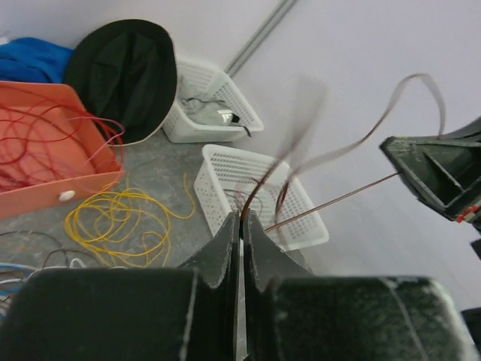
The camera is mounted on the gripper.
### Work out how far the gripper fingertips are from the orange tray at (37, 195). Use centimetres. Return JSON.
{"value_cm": 37.1}

